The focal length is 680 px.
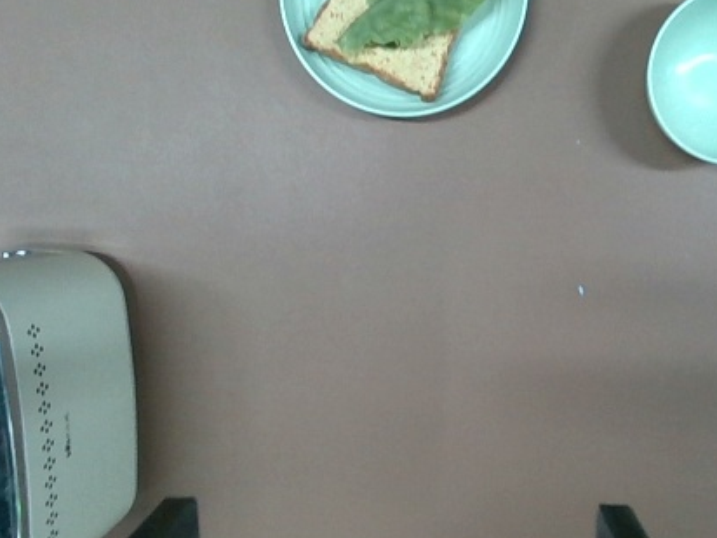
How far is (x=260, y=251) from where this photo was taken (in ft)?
1.965

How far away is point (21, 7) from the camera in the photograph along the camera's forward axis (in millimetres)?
609

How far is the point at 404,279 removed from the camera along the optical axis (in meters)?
0.582

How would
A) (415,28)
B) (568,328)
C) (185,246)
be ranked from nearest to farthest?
(415,28) → (568,328) → (185,246)

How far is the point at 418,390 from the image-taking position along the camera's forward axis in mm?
588

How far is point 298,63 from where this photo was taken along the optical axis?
580mm

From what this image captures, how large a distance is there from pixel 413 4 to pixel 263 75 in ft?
0.466

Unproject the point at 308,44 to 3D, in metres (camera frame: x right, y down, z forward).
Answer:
(-0.039, -0.180, 0.554)

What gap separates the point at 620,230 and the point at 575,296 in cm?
6.8

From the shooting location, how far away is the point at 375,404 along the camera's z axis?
0.595 m

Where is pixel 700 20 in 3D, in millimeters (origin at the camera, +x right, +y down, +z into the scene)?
(269, -197, 506)

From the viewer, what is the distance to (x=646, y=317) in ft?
1.820

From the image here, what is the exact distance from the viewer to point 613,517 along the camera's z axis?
13.4 cm

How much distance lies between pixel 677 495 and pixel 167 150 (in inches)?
21.19

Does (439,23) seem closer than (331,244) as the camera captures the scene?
Yes

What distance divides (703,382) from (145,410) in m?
0.495

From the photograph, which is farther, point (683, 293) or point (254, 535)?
point (254, 535)

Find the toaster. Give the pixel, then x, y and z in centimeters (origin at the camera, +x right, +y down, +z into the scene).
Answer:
[44,399], at (-21.2, 8.9, 48.4)
